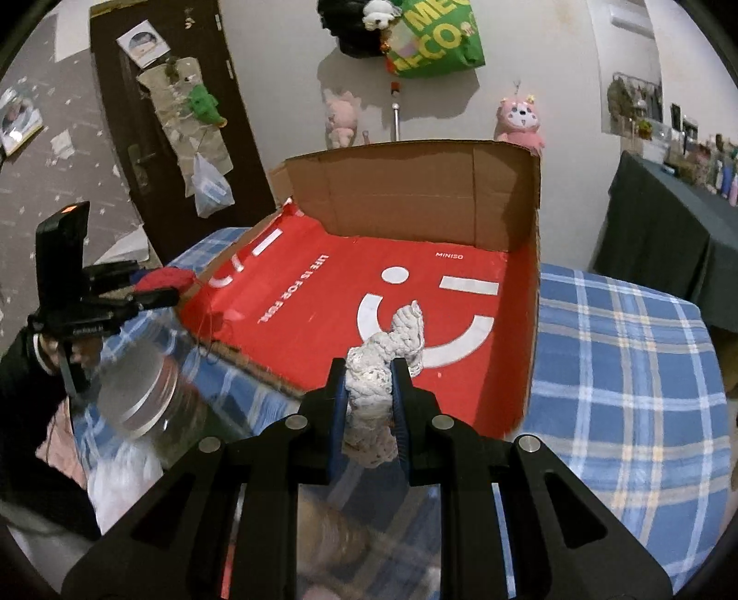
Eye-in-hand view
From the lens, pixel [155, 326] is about 36.7 cm away.
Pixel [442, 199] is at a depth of 32.9 cm.
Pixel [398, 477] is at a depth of 16.1 cm.
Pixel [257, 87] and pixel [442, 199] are 152.4 cm apart.
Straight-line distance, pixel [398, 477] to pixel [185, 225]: 146.6 cm.
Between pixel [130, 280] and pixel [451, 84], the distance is 115.3 cm.
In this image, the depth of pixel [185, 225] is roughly 119.2 cm.
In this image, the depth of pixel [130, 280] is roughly 22.3 cm.
